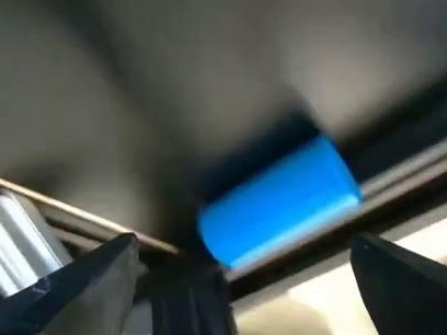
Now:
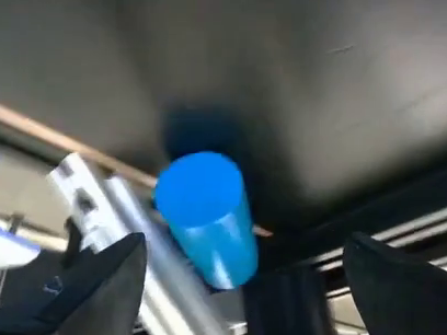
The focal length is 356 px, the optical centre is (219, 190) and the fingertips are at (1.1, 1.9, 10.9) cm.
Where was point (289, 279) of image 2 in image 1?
[193, 290]
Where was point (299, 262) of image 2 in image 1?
[202, 271]
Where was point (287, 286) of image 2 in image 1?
[192, 297]
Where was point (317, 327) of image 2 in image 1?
out of view
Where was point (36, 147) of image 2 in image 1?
out of view
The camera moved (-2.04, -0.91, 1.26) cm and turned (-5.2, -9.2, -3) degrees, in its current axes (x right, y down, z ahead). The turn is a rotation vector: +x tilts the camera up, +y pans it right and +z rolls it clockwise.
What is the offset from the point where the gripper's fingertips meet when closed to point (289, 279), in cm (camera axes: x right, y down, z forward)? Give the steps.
Match in image 1: (193, 290)
Lens distortion: small
With the camera's turn undone = (193, 290) rotated by (5.2, 9.2, 3) degrees = (246, 256)
Parallax in x = 246 − 289 = -43 px
Pixels from centre = 246 − 219 = 27 px
Depth = (focal length × move right − pixels from centre × move ahead) / parallax = (356 × (-2.04) − 27 × 1.26) / (-43) = (-726.24 − 34.02) / (-43) = -760.26 / (-43) = 17.7 cm
Right of the camera = (x − centre x) × depth / focal length = (289 − 219) × 17.7 / 356 = 3.5 cm
Down from the camera = (y − centre y) × depth / focal length = (279 − 190) × 17.7 / 356 = 4.4 cm
Offset = (right, down, depth) − fingertips = (3.5, 4.4, 17.7) − (1.1, 1.9, 10.9) = (2.4, 2.5, 6.8) cm
Between the fingers? no
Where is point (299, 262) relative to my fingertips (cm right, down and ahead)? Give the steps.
Match in image 1: (202, 271)
Lens distortion: small
With the camera's turn undone = (202, 271) rotated by (5.2, 9.2, 3) degrees = (256, 238)
Parallax in x = 256 − 299 = -43 px
Pixels from centre = 256 − 219 = 37 px
Depth = (focal length × move right − pixels from centre × move ahead) / parallax = (356 × (-2.04) − 37 × 1.26) / (-43) = (-726.24 − 46.62) / (-43) = -772.86 / (-43) = 18.0 cm
Right of the camera = (x − centre x) × depth / focal length = (299 − 219) × 18.0 / 356 = 4.0 cm
Down from the camera = (y − centre y) × depth / focal length = (262 − 190) × 18.0 / 356 = 3.6 cm
Offset = (right, down, depth) − fingertips = (4.0, 3.6, 18.0) − (1.1, 1.9, 10.9) = (2.9, 1.7, 7.1) cm
Between the fingers? no
